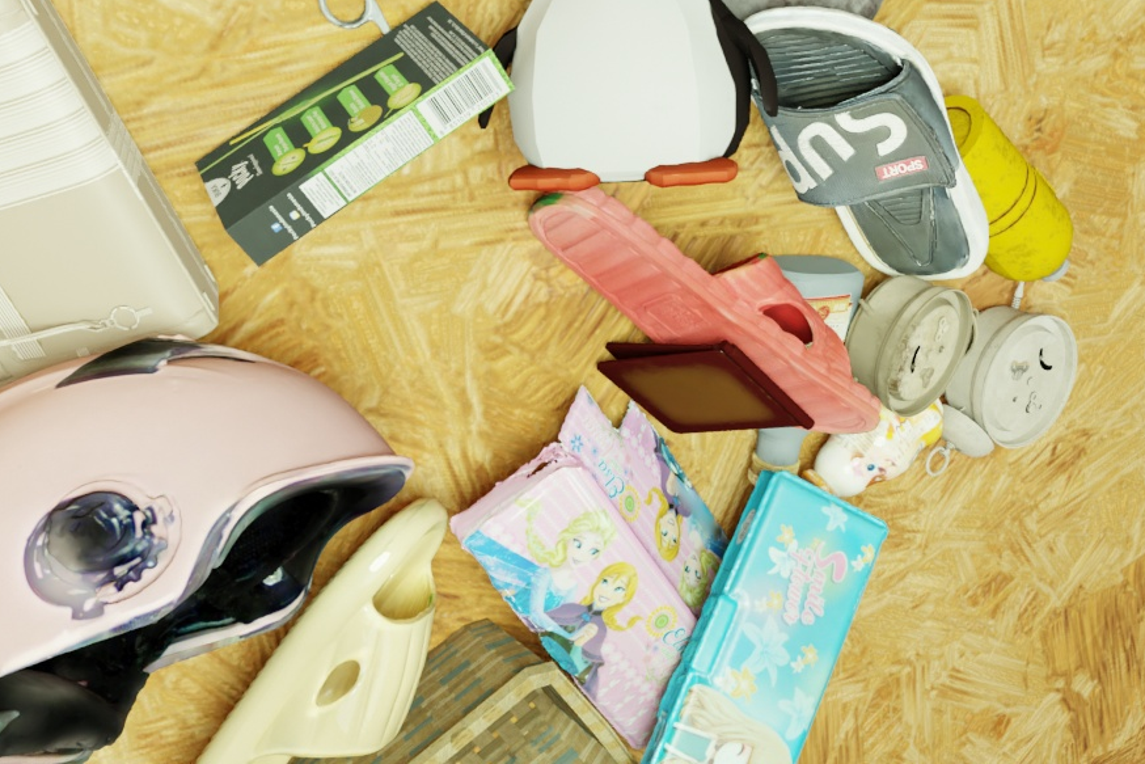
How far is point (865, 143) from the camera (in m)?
0.699
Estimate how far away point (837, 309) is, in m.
0.794
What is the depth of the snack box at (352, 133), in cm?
59.4
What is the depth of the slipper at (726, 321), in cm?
72.6
